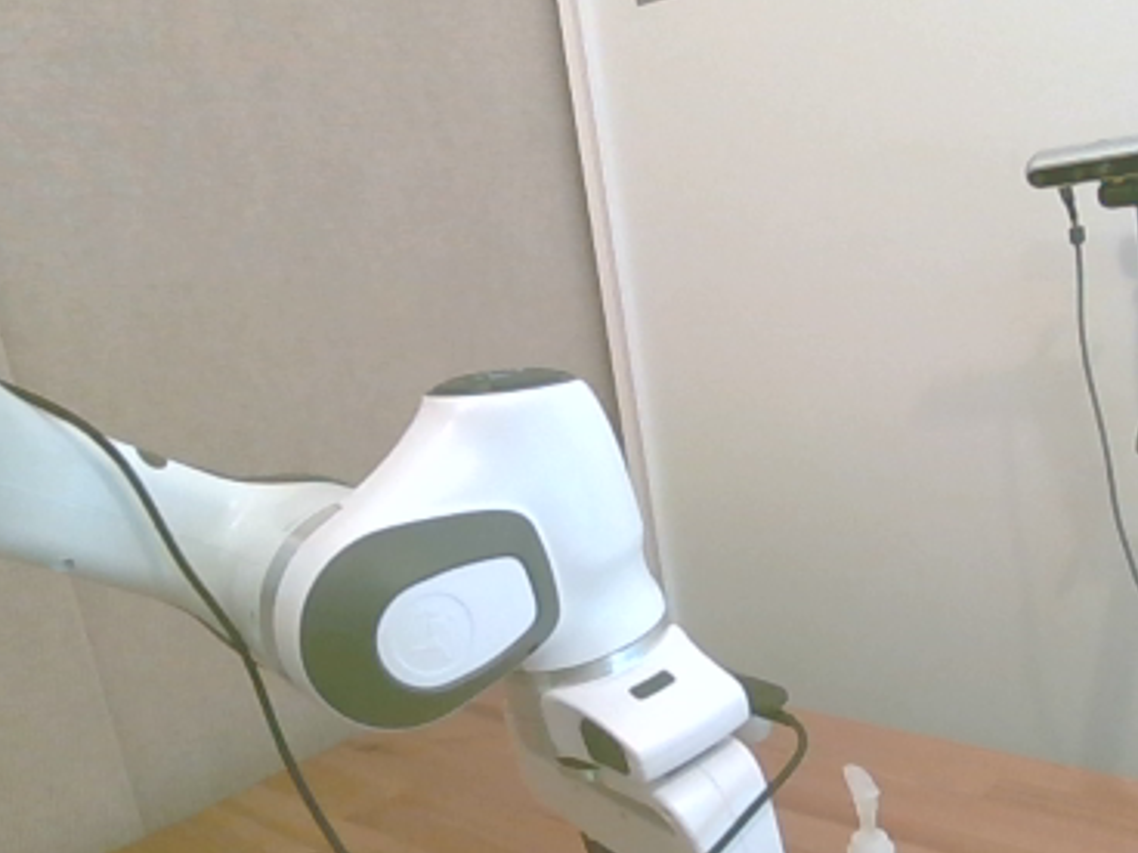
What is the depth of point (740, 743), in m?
0.549
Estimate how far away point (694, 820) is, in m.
0.526
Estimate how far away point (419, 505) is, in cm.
49.9
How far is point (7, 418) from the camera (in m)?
0.468
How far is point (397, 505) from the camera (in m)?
0.497
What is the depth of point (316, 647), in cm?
47.4
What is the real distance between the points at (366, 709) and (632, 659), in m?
0.125
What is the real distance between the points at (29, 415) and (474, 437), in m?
0.176
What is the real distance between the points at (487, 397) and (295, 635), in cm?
12.5
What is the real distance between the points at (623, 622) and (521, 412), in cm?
10.8
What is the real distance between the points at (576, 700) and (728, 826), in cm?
8.8
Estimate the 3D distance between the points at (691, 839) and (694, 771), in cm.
2.9
